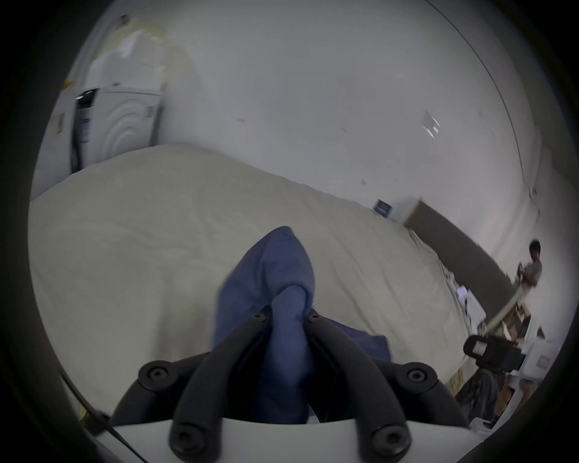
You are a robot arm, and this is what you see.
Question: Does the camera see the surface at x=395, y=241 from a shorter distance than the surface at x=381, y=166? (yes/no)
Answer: yes

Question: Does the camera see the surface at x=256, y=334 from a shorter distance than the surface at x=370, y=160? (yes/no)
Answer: yes

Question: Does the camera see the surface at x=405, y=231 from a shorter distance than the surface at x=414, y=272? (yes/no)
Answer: no

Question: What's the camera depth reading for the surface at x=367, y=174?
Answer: 119.1 cm

